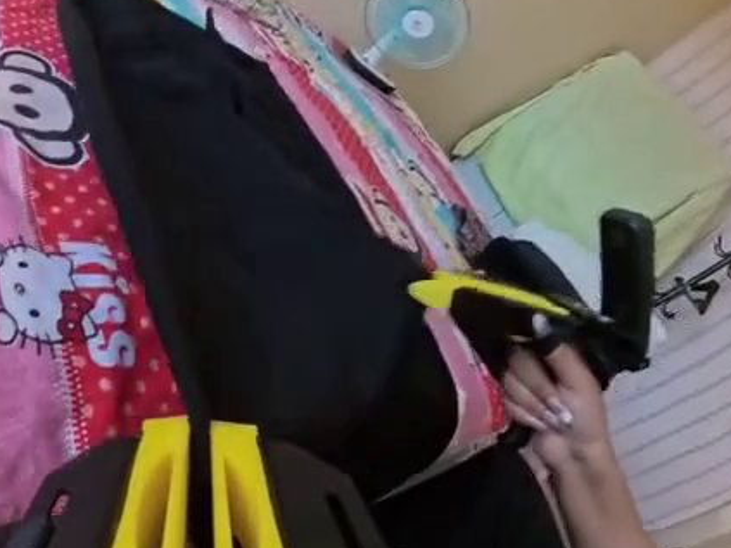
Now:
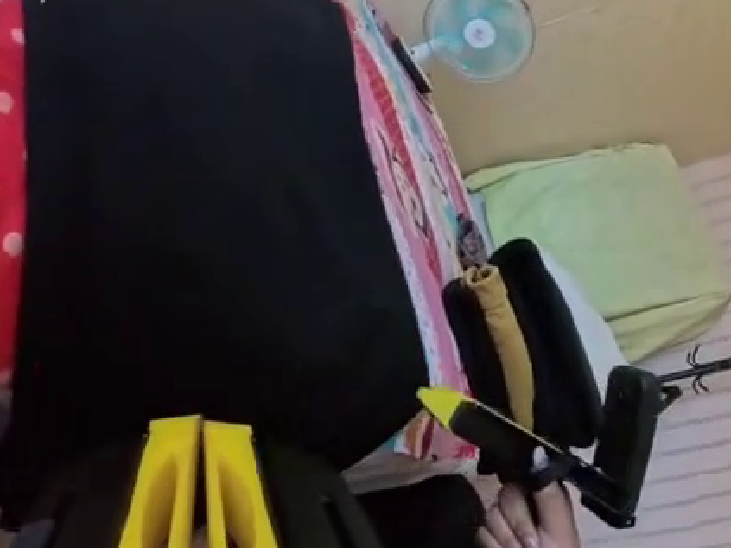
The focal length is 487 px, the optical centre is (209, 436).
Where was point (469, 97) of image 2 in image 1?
[431, 81]
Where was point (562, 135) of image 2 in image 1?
[528, 77]
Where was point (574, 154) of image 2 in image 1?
[546, 90]
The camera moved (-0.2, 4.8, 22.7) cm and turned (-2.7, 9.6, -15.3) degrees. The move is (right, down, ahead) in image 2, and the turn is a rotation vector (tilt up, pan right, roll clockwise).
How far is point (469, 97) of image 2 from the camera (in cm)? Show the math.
In image 1: (431, 81)
Lens distortion: too large to triangulate
Estimated depth ≈ 196.5 cm
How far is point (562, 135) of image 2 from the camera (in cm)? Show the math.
In image 1: (528, 77)
Lens distortion: too large to triangulate
Estimated depth ≈ 209.5 cm
